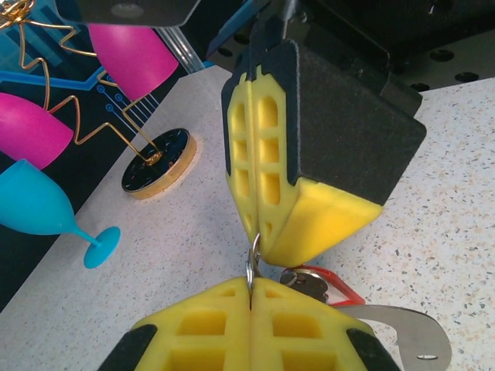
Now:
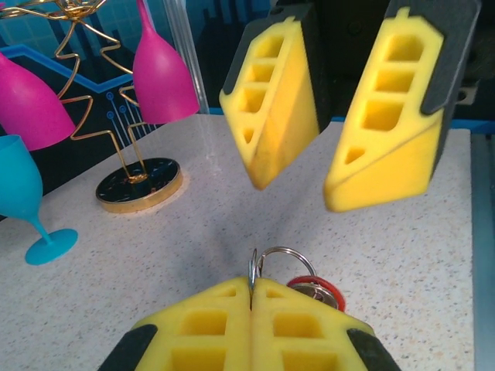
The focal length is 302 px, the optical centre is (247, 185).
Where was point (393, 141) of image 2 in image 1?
moved
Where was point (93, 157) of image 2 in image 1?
[111, 154]
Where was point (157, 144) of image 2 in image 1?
[164, 118]
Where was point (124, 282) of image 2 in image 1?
[170, 259]
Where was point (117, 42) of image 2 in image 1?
[71, 28]
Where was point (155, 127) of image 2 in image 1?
[156, 102]
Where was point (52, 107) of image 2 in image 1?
[42, 120]
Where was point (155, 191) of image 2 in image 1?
[172, 164]
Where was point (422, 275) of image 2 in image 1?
[475, 154]
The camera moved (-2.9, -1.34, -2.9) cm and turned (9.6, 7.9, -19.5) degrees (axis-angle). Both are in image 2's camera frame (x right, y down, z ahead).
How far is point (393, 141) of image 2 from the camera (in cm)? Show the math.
In image 1: it moved, so can't triangulate
Depth by eye ≈ 8.4 cm
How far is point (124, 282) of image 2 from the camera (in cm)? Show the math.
In image 1: (170, 259)
Lens distortion: small
Corrected for the turn = (170, 259) rotated by (-9.6, -7.9, 19.5) degrees = (87, 279)
Parallax in x = 87 - 124 = -37 px
Pixels from centre = 87 - 247 = -160 px
Depth = (focal length × move right - pixels from centre × move ahead) / parallax = (302 × (-2.9) - (-160) × (-2.9)) / (-37) = (-875.8 - 464) / (-37) = -1339.8 / (-37) = 36.2 cm
